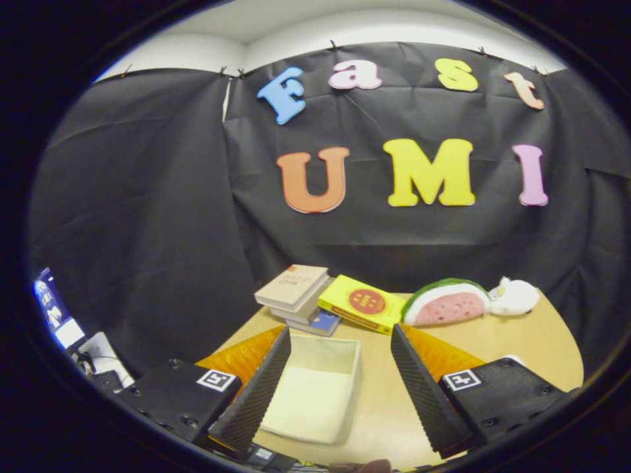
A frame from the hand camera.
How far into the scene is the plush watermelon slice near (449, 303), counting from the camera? Approximately 509mm.
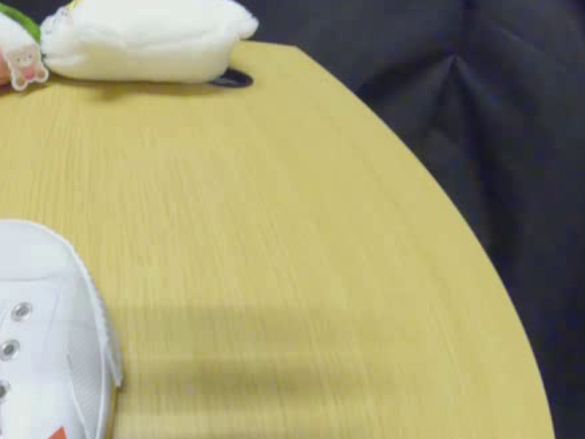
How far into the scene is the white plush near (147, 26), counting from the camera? Approximately 320mm.
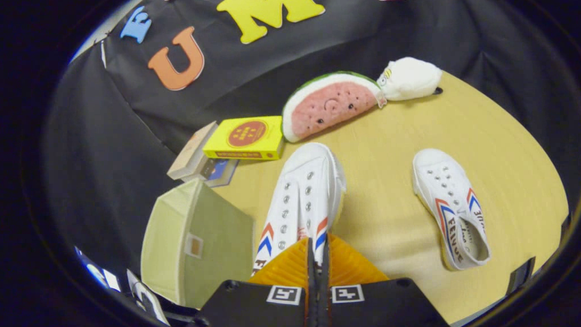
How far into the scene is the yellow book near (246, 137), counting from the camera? Approximately 545mm.
